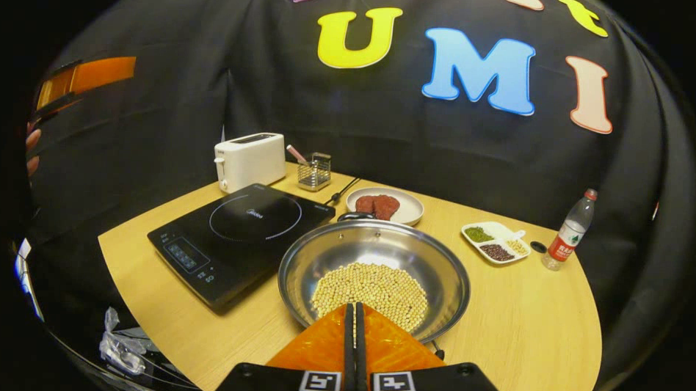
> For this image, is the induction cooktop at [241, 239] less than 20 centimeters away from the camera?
no
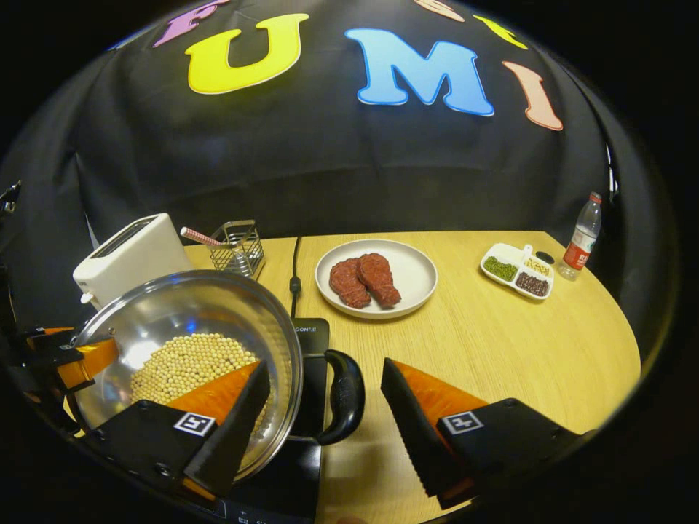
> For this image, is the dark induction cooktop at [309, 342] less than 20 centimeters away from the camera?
no
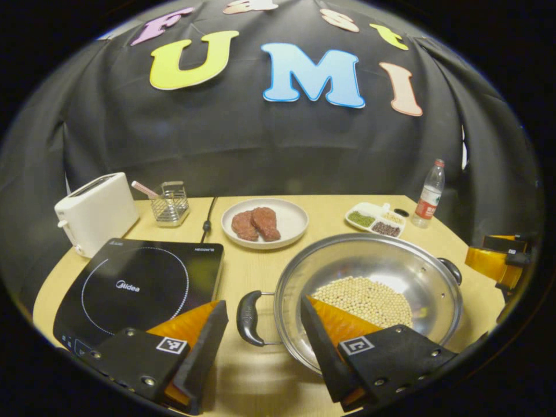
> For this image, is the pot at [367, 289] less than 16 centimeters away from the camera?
no
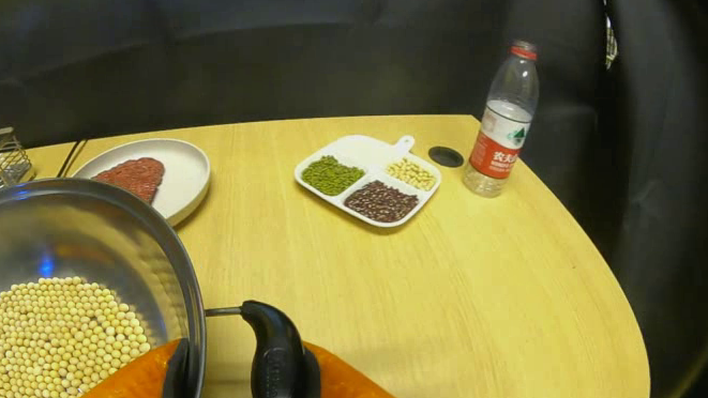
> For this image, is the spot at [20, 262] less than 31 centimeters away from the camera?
yes
